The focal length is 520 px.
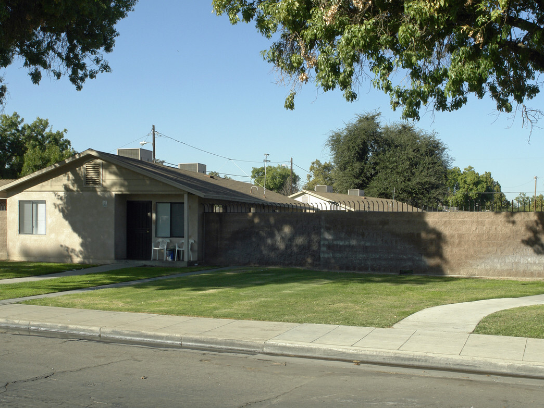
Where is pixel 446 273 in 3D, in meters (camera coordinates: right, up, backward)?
(5.70, -2.26, -16.94)

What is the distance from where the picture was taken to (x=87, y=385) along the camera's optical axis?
20.4 feet

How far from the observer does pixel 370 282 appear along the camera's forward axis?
589 inches

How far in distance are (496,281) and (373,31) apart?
8702 mm

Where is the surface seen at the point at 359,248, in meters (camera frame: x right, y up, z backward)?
(3.04, -1.55, -18.09)

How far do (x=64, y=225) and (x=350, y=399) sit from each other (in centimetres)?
1902

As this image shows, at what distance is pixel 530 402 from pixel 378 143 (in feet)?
151

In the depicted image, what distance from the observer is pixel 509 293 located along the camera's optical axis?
12.6 metres

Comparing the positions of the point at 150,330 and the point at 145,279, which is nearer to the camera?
the point at 150,330

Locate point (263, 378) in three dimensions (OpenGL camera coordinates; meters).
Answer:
(-0.10, -2.20, -6.60)

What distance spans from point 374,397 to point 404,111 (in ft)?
24.2

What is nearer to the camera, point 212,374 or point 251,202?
point 212,374

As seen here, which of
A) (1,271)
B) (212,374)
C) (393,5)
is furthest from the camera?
(1,271)

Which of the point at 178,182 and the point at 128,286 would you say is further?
the point at 178,182

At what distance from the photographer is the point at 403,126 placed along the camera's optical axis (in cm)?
4992

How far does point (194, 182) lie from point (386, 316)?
1446cm

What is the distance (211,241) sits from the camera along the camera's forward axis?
2108 cm

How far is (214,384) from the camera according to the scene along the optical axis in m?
6.30

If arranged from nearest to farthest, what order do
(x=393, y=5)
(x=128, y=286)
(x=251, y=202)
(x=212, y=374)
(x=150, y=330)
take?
(x=212, y=374) → (x=150, y=330) → (x=393, y=5) → (x=128, y=286) → (x=251, y=202)

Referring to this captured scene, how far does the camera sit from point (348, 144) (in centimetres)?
5039

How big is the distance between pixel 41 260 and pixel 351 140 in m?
33.9

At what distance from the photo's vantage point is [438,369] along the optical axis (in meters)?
7.04

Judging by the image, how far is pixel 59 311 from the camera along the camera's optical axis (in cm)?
1107
